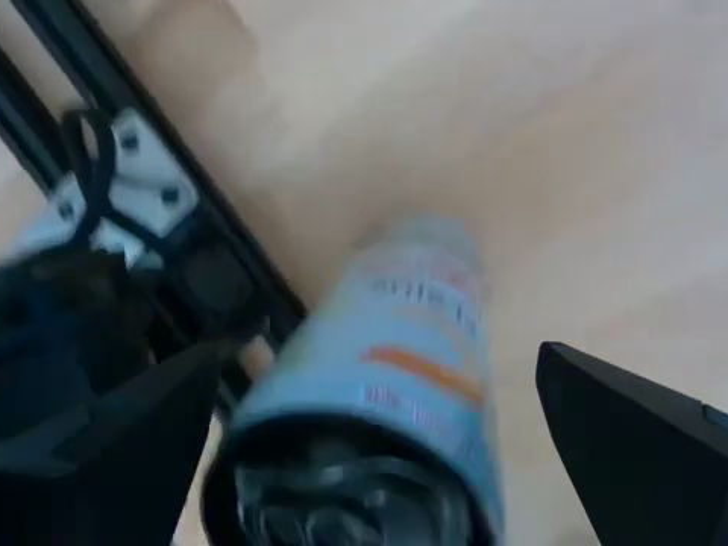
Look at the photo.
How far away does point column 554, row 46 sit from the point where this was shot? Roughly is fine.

20 cm

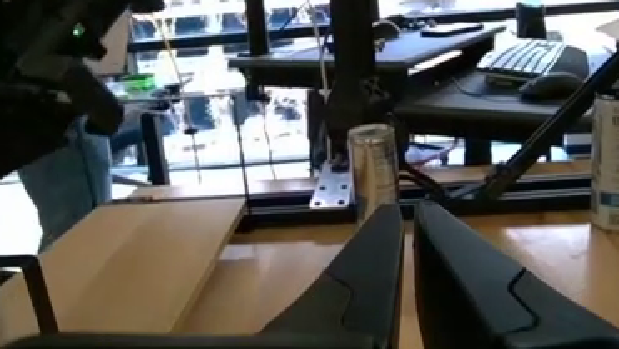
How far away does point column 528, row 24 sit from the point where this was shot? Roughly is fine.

224 cm

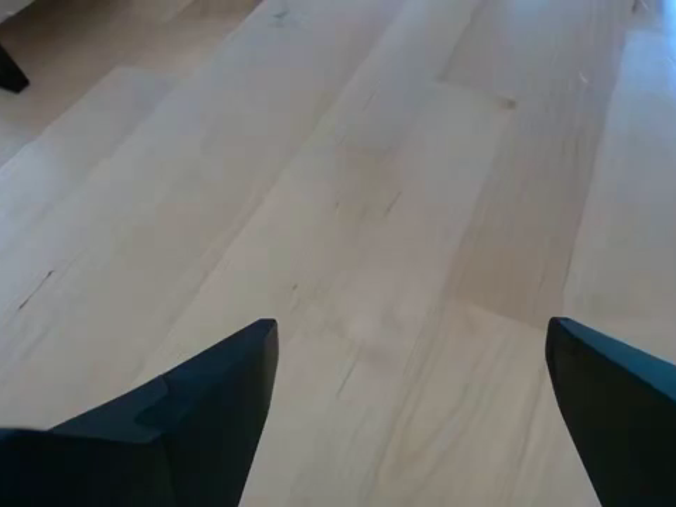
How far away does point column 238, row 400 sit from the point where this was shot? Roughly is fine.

8 cm

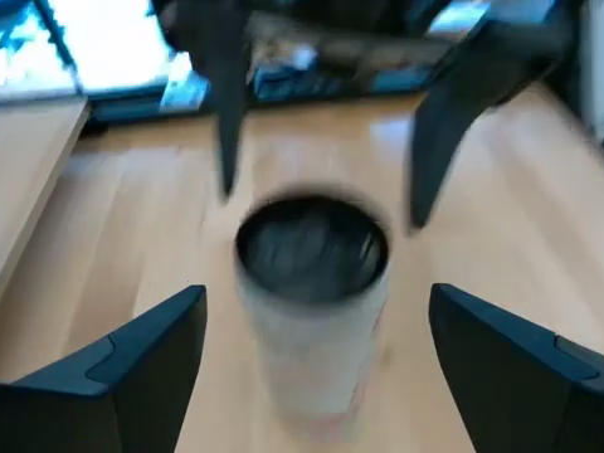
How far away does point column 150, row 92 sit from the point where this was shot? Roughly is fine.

48 cm

